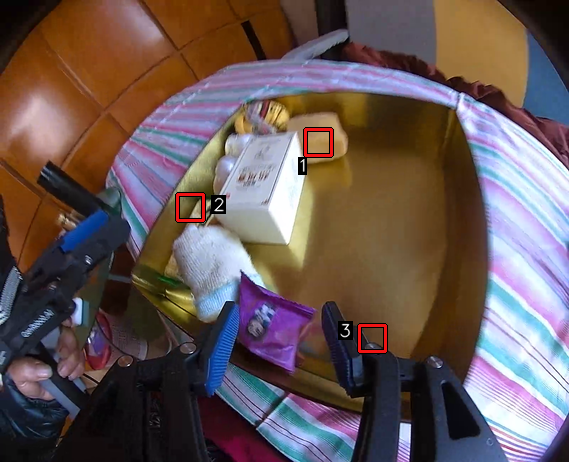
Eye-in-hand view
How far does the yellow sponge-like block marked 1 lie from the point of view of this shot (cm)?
18.8cm
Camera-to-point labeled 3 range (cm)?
13.6cm
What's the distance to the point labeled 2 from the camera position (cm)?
22.7cm
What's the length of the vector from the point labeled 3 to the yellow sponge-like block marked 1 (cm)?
17.5cm
